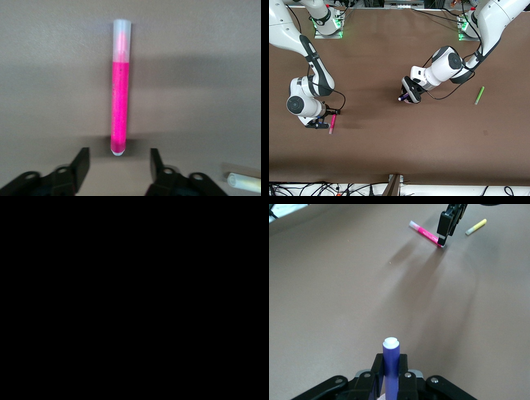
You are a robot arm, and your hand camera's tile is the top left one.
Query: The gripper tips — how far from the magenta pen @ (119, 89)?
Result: approx. 7.0 centimeters
